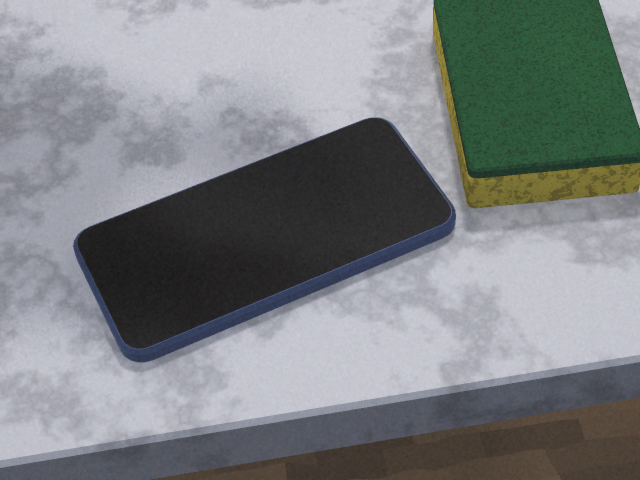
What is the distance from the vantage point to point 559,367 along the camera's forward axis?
1.672ft

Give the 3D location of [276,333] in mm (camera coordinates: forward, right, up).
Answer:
(526, -17, -36)

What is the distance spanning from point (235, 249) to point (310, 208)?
36mm

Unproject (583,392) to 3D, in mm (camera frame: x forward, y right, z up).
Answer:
(522, 102, -59)

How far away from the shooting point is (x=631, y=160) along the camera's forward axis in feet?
1.78

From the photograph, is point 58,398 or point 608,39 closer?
point 58,398

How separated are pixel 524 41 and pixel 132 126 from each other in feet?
0.58

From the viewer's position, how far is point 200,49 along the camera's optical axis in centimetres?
63.0

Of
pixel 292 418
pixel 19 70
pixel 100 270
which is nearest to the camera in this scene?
pixel 292 418

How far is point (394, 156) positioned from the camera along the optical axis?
570 mm

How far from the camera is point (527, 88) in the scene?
56.7 cm

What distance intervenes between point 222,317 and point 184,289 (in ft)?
0.07

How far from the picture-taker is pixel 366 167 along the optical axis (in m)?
0.57

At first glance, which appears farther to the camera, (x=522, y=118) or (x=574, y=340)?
(x=522, y=118)

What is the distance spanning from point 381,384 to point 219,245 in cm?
9.0

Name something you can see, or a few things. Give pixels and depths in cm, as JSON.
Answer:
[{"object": "phone", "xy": [260, 237], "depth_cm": 54.7}]

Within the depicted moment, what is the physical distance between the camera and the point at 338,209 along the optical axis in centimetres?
55.4

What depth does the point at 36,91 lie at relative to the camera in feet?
2.03
